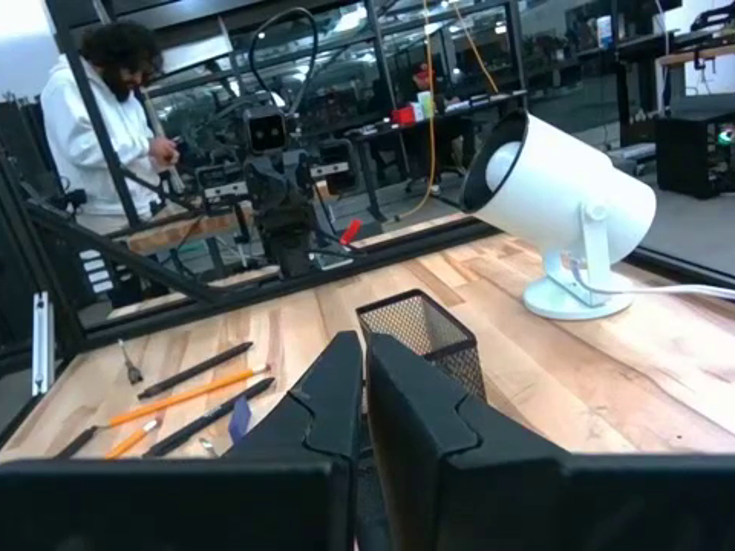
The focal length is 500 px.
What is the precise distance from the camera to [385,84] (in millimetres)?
4267

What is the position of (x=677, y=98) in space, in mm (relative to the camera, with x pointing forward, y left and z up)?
(3481, -2060, 1181)

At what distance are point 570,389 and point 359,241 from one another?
52.2 centimetres

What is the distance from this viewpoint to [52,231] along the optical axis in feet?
2.22

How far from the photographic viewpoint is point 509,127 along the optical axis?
508 millimetres

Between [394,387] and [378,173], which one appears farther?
[378,173]

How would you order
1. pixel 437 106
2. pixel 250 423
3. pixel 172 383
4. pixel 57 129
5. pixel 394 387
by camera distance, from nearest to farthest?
pixel 394 387, pixel 250 423, pixel 172 383, pixel 57 129, pixel 437 106

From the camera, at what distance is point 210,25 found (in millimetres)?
4284

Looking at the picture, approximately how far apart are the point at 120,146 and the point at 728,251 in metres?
2.71

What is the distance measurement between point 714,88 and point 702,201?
85.6 centimetres

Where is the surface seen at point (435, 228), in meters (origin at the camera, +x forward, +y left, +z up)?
(0.835, -0.110, 0.077)

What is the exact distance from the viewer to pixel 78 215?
1876 millimetres

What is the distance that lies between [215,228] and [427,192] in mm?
2465

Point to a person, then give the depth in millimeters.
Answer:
[120,114], 1817 millimeters

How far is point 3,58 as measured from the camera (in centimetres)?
324.9

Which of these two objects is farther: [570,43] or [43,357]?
[570,43]

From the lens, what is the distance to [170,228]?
1.68m

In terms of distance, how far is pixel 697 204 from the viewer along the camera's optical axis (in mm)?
3108
